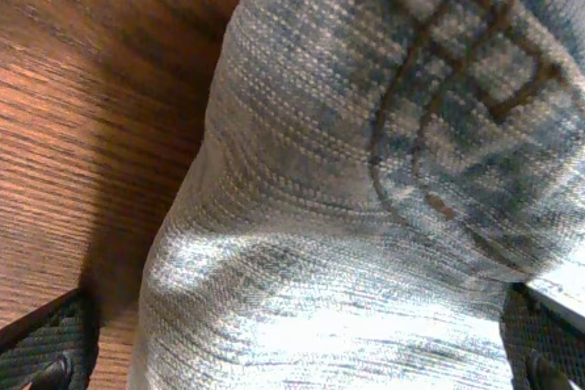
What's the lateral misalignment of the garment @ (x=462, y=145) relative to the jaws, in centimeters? Right: 2.2 cm.
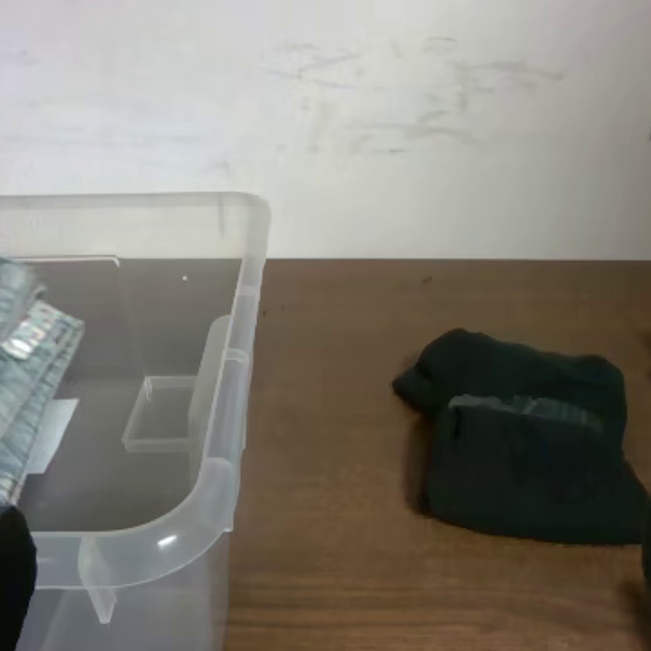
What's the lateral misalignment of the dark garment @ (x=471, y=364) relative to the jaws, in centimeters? Right: 10.4 cm.
